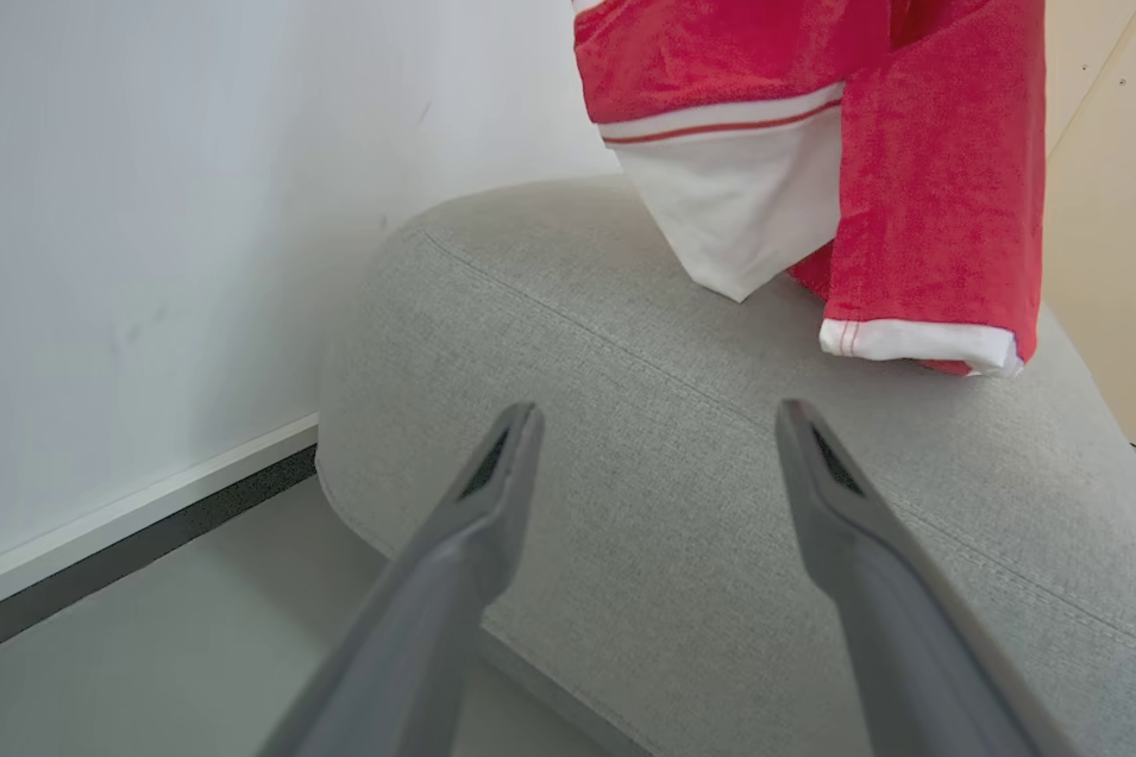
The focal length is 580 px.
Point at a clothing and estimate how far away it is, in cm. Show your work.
Pixel: (810, 54)
Edges: (603, 139), (1043, 147)
Span in pixels = √((1043 − 603)² + (147 − 139)²) = 440 px
True span ≈ 20.7 cm
Distance from the camera = focal length × true span ÷ span in pixels = 580 × 20.7 ÷ 440 = 27.3 cm
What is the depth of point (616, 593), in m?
0.315
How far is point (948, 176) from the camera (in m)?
0.254
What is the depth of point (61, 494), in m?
0.368
